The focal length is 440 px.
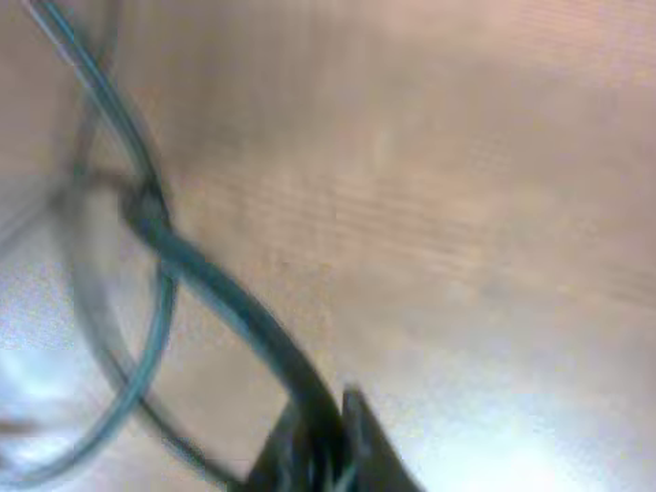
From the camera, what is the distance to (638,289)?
17.9cm

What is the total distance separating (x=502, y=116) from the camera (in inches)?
7.21

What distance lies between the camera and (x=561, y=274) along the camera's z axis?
181 millimetres

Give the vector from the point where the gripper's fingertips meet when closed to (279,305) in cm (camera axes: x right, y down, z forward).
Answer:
(-2.1, -0.9, 9.6)

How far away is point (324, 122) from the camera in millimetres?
189

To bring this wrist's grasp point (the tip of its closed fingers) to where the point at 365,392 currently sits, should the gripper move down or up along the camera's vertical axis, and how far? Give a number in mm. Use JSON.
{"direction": "down", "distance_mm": 28}

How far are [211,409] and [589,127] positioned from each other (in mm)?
199

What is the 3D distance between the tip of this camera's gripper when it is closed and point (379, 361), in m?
0.096

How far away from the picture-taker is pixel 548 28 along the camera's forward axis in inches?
7.14

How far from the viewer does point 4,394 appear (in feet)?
0.657

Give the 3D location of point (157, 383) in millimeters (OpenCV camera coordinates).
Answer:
(-75, 60, 195)

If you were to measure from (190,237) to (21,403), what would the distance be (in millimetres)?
109

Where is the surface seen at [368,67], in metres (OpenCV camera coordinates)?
(0.017, -0.076, 0.187)

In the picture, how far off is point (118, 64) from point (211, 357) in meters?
0.136

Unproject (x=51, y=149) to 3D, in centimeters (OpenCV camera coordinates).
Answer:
(-12.4, -4.3, 19.9)

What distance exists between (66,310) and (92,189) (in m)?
0.056

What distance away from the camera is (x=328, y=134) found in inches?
7.44

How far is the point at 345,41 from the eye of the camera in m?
0.188

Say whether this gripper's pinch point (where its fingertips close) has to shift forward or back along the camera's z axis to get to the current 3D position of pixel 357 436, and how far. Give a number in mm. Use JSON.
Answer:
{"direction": "back", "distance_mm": 26}

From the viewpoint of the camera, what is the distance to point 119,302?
0.644ft

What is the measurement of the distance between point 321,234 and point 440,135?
6.5 cm

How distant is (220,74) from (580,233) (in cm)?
16.6
